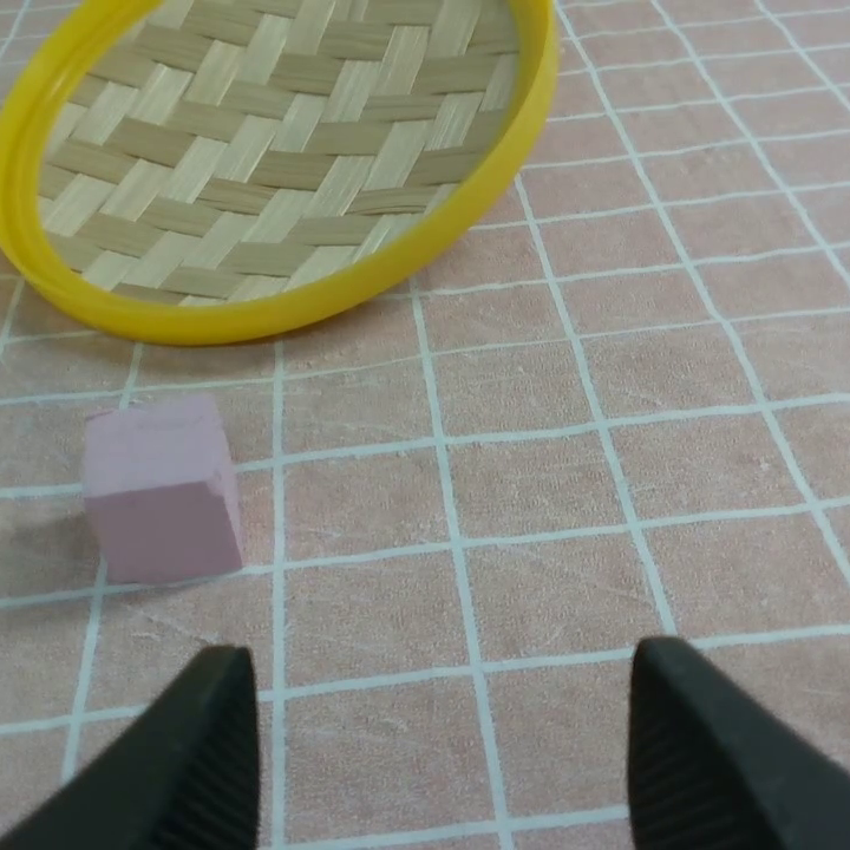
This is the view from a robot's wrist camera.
the pink cube near x=161, y=473 span across = 3.8 centimetres
farther from lens, the pink cube near x=161, y=473 or the basket near x=255, y=149 = the basket
